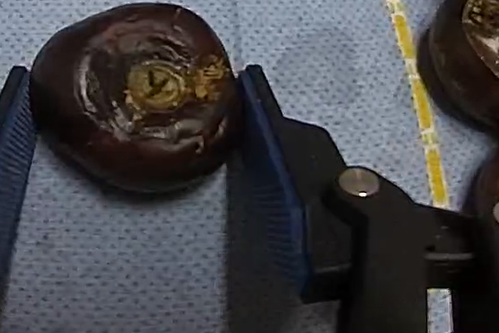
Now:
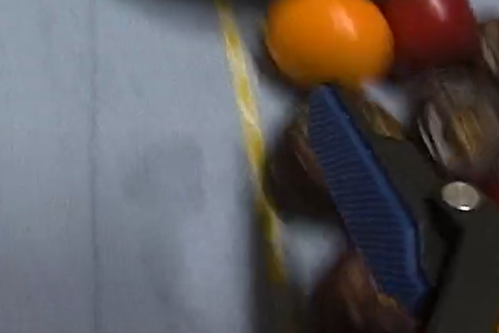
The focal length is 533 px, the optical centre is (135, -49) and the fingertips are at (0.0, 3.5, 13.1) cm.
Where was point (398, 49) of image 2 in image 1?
out of view
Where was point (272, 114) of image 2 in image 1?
[417, 3]
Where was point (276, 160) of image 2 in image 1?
[438, 45]
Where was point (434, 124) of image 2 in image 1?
out of view
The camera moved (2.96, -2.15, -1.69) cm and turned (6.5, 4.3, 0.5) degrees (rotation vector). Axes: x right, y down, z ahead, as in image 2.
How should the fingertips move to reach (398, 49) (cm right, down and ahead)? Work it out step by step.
Same point in image 1: out of view, so can't triangulate
Depth by eye ≈ 16.2 cm
Right of the camera ≈ 8.9 cm
Down from the camera ≈ 3.3 cm
Offset = (right, down, depth) - fingertips = (8.9, 3.3, 16.2) - (0.0, 3.5, 13.1) = (8.9, -0.2, 3.1) cm
Would the fingertips close on that exact spot? no
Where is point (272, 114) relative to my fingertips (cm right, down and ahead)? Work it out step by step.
Same point in image 1: (417, 3)
Lens distortion: too large to triangulate
Depth by eye ≈ 16.5 cm
Right of the camera ≈ 4.5 cm
Down from the camera ≈ 5.3 cm
Offset = (right, down, depth) - fingertips = (4.5, 5.3, 16.5) - (0.0, 3.5, 13.1) = (4.5, 1.8, 3.4) cm
Would the fingertips close on that exact spot? no
